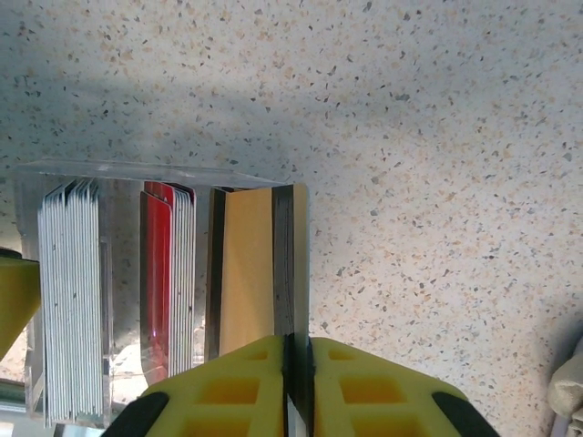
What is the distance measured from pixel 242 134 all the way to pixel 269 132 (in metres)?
0.013

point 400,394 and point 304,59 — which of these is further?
point 304,59

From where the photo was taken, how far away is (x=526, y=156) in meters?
0.194

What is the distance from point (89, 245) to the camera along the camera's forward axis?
0.124 meters

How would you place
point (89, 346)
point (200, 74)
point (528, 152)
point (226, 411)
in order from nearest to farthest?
point (226, 411) < point (89, 346) < point (200, 74) < point (528, 152)

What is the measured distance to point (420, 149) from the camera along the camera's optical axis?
18.8 centimetres

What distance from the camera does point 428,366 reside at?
210 mm

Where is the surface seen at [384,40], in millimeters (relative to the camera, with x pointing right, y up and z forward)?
(46, 91, 177)

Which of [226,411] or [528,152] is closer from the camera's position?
[226,411]

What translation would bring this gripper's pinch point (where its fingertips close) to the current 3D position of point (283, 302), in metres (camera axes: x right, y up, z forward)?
(-0.004, 0.013, 0.001)

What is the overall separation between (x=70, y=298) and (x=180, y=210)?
0.053 meters

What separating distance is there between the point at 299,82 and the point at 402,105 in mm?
54

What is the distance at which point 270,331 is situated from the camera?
0.335ft

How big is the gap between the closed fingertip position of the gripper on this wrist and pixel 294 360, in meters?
0.010

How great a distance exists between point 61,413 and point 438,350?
189 millimetres

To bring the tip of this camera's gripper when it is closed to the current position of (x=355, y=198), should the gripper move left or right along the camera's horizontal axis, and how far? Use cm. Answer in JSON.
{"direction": "right", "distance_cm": 3.2}

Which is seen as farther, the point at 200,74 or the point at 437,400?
the point at 200,74

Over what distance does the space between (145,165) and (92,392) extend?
100mm

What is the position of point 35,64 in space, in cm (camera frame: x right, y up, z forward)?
(-11.9, 7.3, 16.3)

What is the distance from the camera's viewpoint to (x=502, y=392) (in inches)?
8.58

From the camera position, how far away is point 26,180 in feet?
0.557

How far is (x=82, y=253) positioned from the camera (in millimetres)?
124

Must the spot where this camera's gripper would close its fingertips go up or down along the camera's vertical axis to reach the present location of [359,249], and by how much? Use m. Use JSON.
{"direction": "up", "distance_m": 0.020}

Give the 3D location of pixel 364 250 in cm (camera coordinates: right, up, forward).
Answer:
(3.9, -1.6, 19.4)

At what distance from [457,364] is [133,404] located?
0.204m

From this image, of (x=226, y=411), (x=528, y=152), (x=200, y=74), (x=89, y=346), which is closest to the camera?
(x=226, y=411)

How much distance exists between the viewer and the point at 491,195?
0.196m
